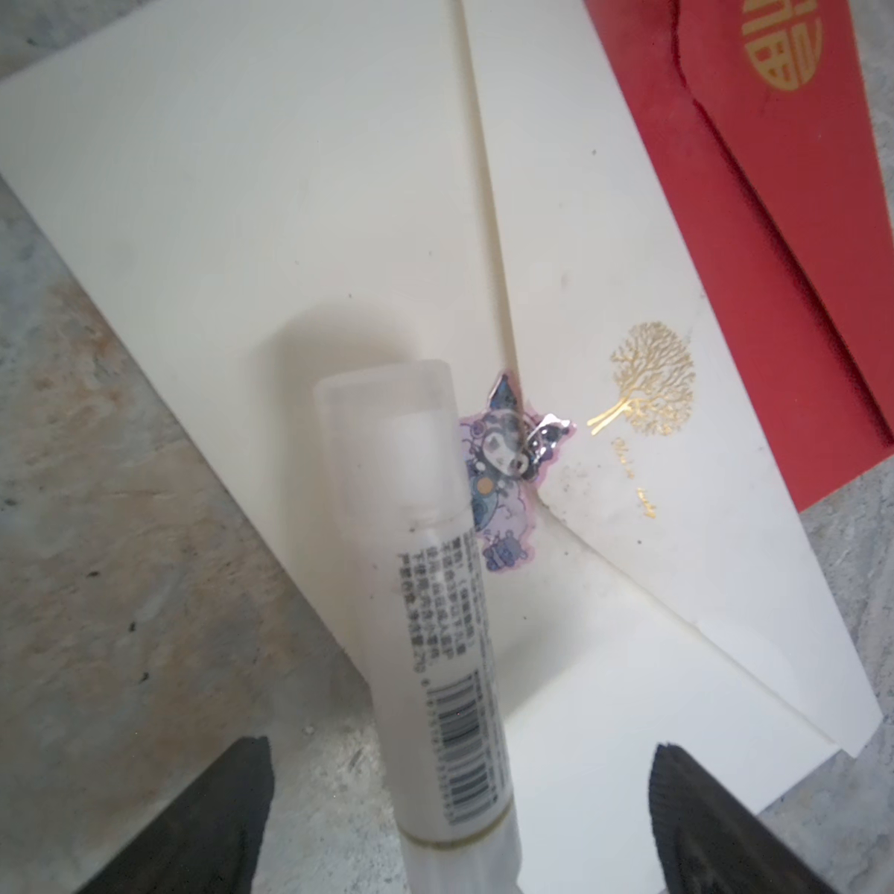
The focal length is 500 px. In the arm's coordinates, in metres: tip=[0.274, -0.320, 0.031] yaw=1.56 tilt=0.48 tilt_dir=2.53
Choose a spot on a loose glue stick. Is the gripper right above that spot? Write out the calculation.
Loose glue stick: at (438, 620)
Where the gripper would land: (457, 765)
Error right in the image: about -0.004 m
Error up in the image: about 0.028 m
Image right, in the arm's axes = (cos(yaw), sin(yaw)) = (cos(1.56), sin(1.56)) = (0.011, 1.000)
Image up, in the arm's axes = (-sin(yaw), cos(yaw)) = (-1.000, 0.011)
Move = error right * image right + error up * image up = -0.004 * (0.011, 1.000) + 0.028 * (-1.000, 0.011) = (-0.028, -0.004) m
New position = tip + move = (0.274, -0.320) + (-0.028, -0.004) = (0.246, -0.324) m
Distance to move = sqrt((-0.028)^2 + (-0.004)^2) = 0.028 m
Lined up (within 0.02 m)? 0.028 >= 0.02, so no
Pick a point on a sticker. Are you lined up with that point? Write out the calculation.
Sticker: at (503, 456)
Where the gripper would land: (457, 765)
Error right in the image: about 0.015 m
Error up in the image: about 0.053 m
Image right, in the arm's axes = (cos(yaw), sin(yaw)) = (cos(1.56), sin(1.56)) = (0.011, 1.000)
Image up, in the arm's axes = (-sin(yaw), cos(yaw)) = (-1.000, 0.011)
Move = error right * image right + error up * image up = 0.015 * (0.011, 1.000) + 0.053 * (-1.000, 0.011) = (-0.053, 0.016) m
New position = tip + move = (0.274, -0.320) + (-0.053, 0.016) = (0.221, -0.304) m
Distance to move = sqrt((-0.053)^2 + 0.016^2) = 0.055 m
Lined up (within 0.02 m)? 0.055 >= 0.02, so no
